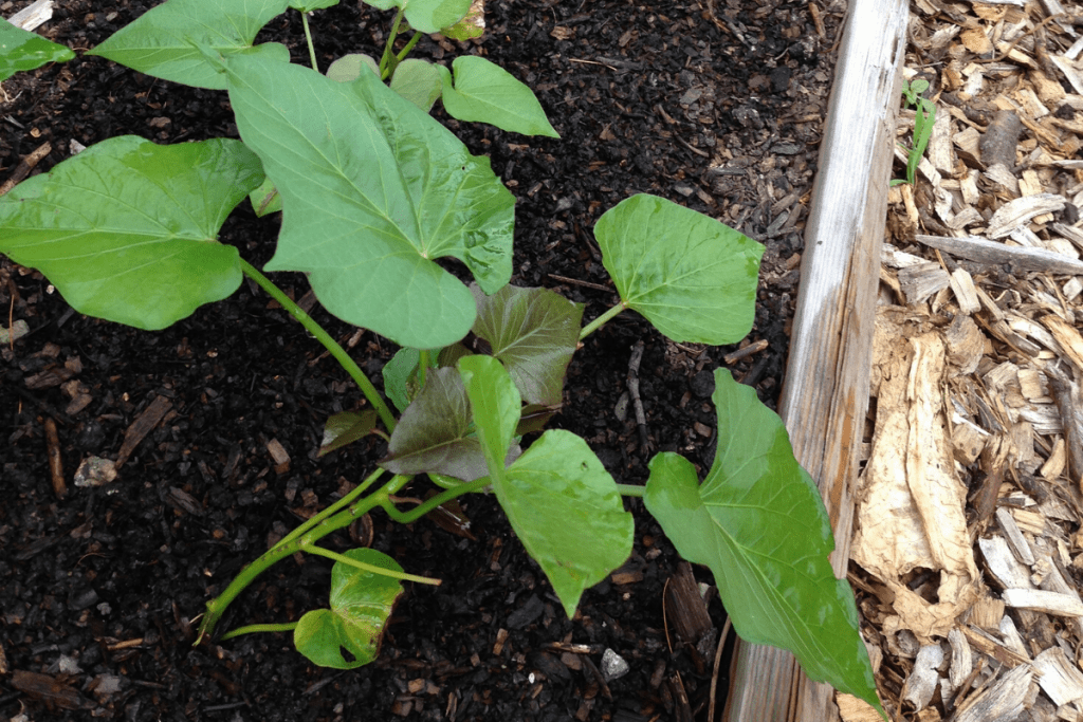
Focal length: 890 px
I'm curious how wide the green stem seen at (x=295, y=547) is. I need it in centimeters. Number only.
0.7
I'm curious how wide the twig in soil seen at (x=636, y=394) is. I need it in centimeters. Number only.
0.4
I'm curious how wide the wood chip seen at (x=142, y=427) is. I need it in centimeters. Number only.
0.9
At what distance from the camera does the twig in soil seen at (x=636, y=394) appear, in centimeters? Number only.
43.8
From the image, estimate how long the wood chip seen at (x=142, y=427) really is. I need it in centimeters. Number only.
3.9
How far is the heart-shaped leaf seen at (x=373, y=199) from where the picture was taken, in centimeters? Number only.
29.0
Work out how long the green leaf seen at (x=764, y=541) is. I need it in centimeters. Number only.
13.1
